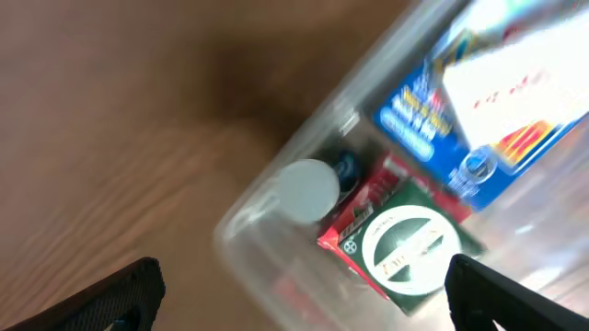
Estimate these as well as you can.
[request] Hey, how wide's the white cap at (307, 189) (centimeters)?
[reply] ~3.1 cm
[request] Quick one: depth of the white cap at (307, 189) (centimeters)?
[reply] ~14.5 cm
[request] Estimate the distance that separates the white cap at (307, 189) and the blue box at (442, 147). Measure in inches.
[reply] ~4.5 in
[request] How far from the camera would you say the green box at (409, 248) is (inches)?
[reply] ~7.2 in
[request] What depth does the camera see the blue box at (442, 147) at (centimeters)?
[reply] ~20.5 cm
